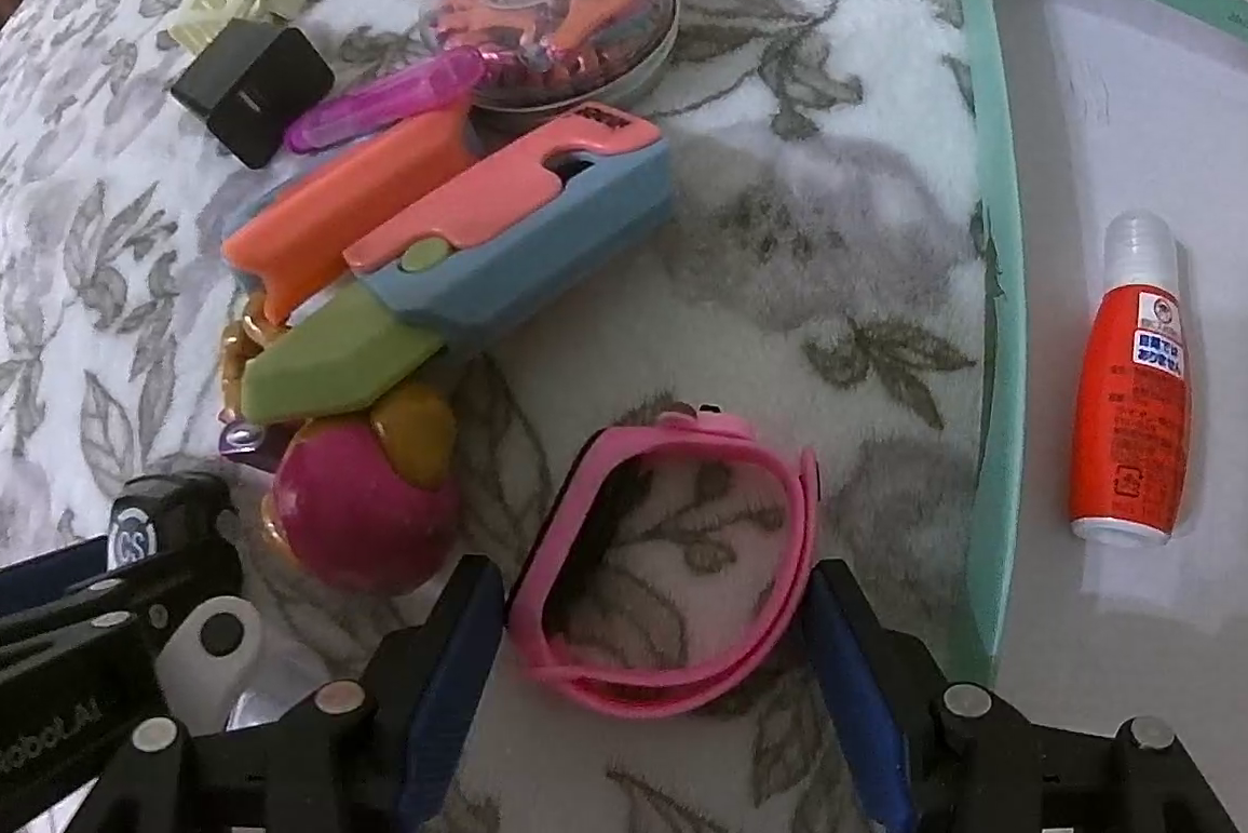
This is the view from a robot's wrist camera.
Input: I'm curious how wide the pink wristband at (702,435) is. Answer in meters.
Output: 0.048
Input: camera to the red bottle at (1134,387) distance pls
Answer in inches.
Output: 4.1
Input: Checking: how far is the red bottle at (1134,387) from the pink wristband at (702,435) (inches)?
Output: 3.4
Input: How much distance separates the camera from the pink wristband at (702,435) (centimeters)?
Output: 12.2
